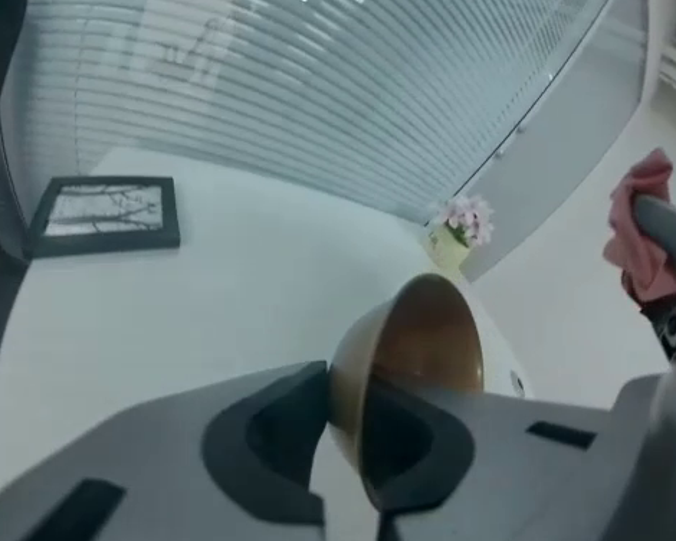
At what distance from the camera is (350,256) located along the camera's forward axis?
0.340 metres

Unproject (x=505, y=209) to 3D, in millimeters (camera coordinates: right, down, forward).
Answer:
(540, -189, 586)

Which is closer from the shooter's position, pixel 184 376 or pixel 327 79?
pixel 184 376

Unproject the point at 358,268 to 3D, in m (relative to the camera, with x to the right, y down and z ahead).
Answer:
(0.032, -0.003, 0.335)

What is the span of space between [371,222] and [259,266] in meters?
0.310

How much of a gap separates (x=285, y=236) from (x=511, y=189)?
728mm

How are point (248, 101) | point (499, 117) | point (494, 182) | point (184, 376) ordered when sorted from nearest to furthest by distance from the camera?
1. point (184, 376)
2. point (248, 101)
3. point (499, 117)
4. point (494, 182)

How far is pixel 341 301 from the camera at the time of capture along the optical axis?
268 millimetres

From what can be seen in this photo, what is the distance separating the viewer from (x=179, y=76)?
0.655 ft

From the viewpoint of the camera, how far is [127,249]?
149 mm

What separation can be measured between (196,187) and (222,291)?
0.544 ft

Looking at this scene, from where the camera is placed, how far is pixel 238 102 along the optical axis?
265 mm

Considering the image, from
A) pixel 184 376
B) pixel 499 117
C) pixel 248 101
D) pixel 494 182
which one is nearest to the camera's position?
pixel 184 376

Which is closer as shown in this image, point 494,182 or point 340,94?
point 340,94

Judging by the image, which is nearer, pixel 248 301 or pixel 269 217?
pixel 248 301

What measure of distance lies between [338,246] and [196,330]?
236mm

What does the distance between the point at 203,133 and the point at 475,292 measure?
772 millimetres

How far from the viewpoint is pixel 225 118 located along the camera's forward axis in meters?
0.276

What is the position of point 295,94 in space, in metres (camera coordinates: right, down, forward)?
(-0.066, -0.283, 0.282)

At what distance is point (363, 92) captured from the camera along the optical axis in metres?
0.309

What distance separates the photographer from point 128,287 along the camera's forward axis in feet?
0.448

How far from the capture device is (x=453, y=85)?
0.327 meters
